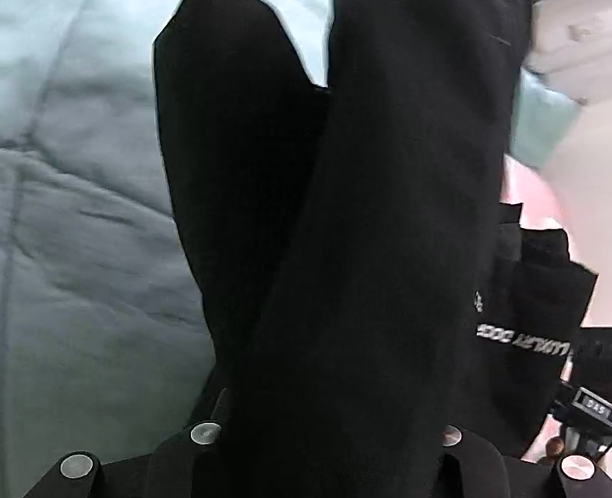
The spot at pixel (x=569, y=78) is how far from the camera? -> I'd estimate 0.973 m.
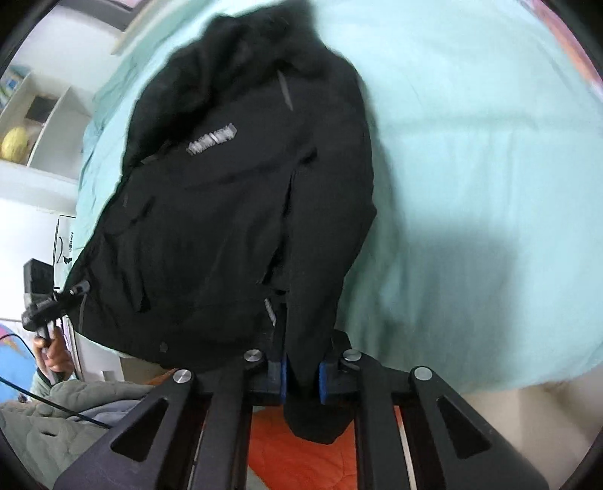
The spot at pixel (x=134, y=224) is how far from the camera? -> I'd estimate 0.282 m.
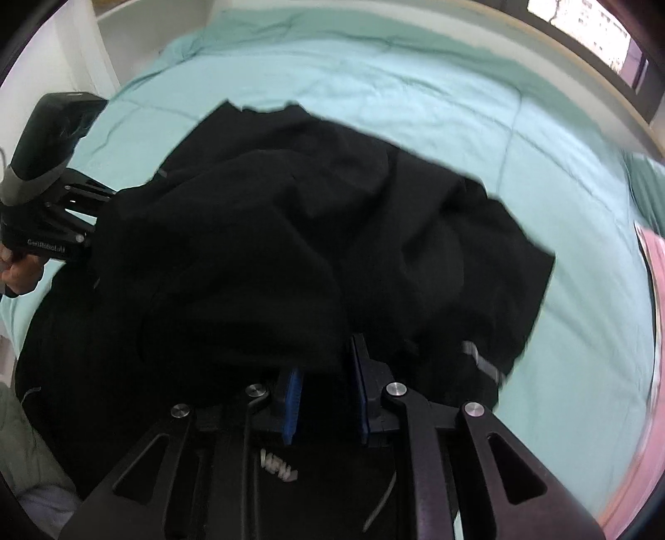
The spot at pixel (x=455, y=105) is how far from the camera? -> I'd estimate 0.344 m.
